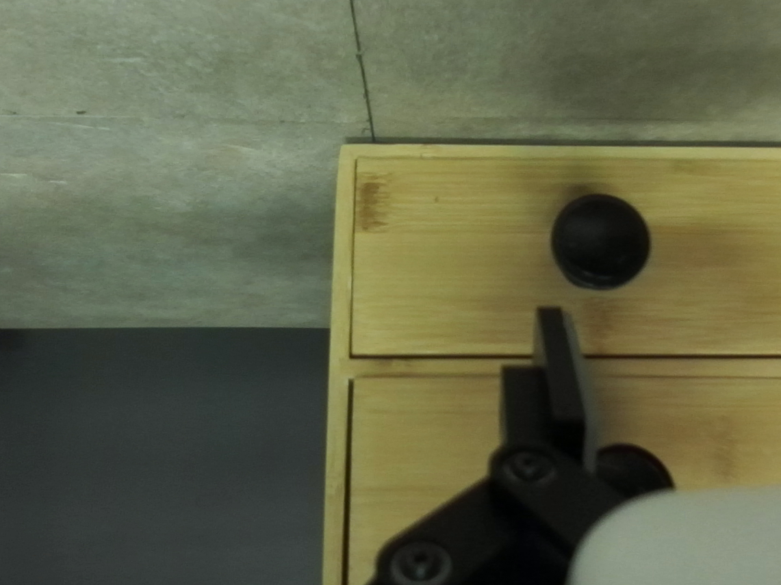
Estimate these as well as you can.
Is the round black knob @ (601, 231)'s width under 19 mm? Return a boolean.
false
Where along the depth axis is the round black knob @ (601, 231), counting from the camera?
224 mm
